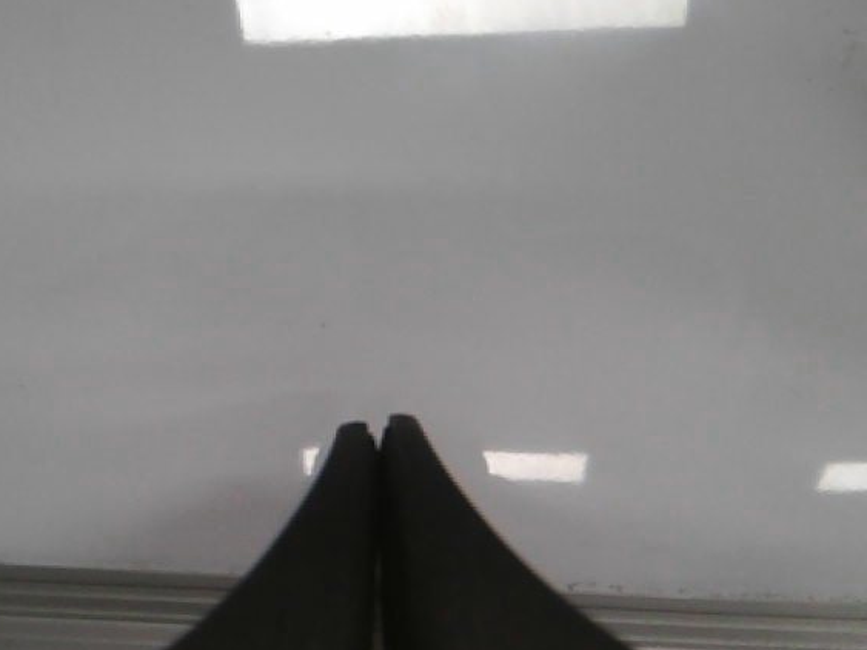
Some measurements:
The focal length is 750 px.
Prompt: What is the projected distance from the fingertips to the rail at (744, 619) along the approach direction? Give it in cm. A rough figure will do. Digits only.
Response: 1

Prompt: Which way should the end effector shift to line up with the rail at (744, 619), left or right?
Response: right

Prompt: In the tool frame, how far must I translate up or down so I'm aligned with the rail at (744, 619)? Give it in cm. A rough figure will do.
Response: down 4

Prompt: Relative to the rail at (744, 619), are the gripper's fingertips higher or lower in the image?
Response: higher

